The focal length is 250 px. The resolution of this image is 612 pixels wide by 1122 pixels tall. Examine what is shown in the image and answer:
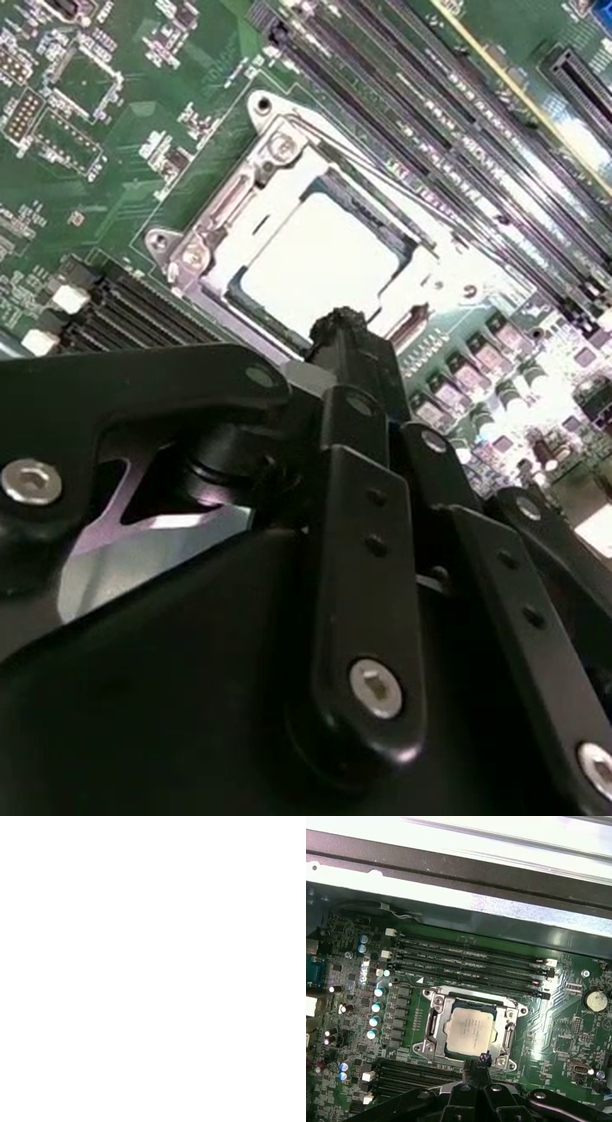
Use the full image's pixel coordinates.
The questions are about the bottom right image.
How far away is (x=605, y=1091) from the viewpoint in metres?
0.233

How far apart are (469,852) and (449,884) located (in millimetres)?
190

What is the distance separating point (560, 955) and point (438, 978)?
0.392ft

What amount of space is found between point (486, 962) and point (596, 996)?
11.0 centimetres

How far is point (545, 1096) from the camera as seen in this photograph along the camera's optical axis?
0.105m

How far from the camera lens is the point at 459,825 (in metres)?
0.259

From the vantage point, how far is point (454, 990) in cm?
24.3

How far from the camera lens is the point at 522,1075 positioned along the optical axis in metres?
0.246

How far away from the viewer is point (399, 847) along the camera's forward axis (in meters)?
0.092

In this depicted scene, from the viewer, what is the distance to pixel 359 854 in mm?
93

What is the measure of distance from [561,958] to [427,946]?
0.130m

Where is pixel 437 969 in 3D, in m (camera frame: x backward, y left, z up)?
(-0.244, 0.021, 0.000)

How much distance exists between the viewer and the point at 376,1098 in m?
0.235

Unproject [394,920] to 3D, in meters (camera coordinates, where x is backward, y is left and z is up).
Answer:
(-0.242, 0.062, 0.046)

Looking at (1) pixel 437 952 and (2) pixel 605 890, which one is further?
(1) pixel 437 952

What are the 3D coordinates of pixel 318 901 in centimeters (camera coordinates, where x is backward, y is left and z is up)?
(-18.8, 10.5, 5.0)

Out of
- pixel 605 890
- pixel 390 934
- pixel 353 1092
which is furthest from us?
pixel 353 1092

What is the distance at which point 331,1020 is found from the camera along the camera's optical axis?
0.811 feet

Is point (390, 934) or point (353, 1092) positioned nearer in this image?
point (390, 934)

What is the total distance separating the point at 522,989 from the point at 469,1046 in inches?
2.92

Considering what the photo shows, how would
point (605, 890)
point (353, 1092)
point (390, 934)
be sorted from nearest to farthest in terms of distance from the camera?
point (605, 890), point (390, 934), point (353, 1092)

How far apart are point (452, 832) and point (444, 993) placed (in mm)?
165
